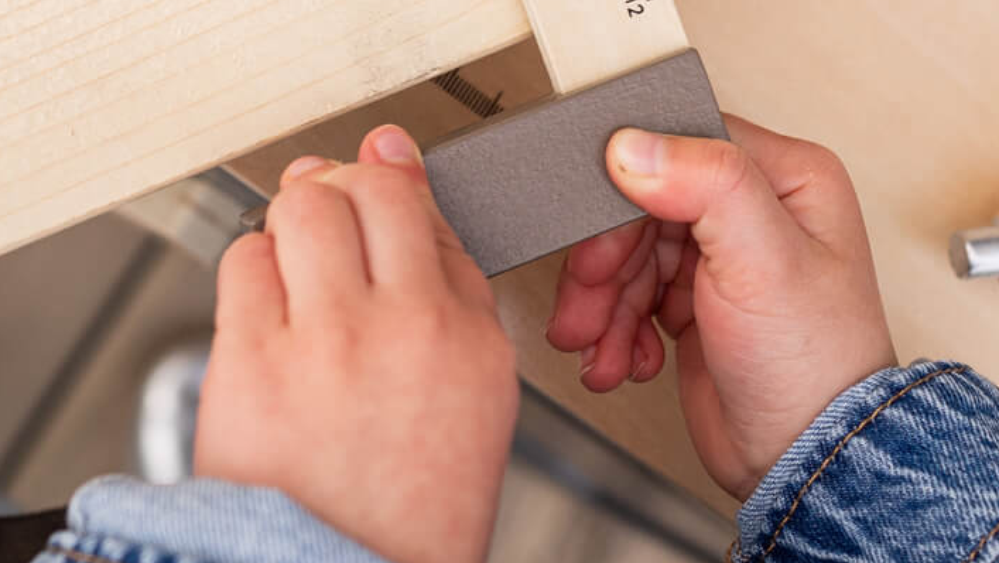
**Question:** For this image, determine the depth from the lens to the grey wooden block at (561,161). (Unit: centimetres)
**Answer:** ~38.0 centimetres.

